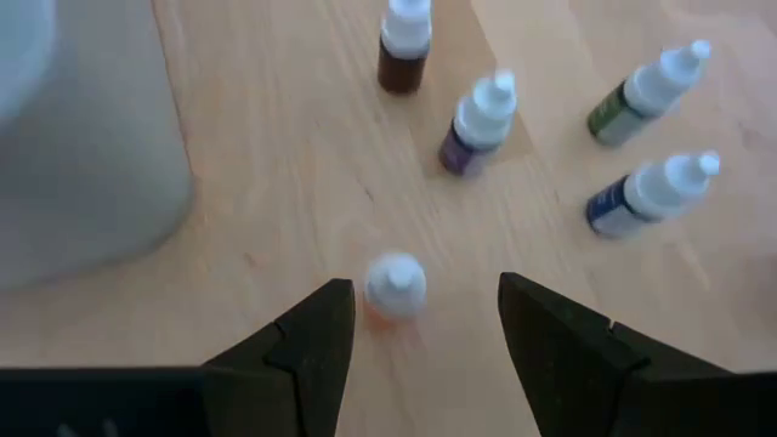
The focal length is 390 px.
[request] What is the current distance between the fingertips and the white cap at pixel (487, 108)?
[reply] 5.7cm
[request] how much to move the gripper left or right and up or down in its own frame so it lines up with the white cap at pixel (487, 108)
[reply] 1.9cm right and 4.7cm up
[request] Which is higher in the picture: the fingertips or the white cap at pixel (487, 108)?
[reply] the white cap at pixel (487, 108)
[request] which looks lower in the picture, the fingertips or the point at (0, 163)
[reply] the fingertips
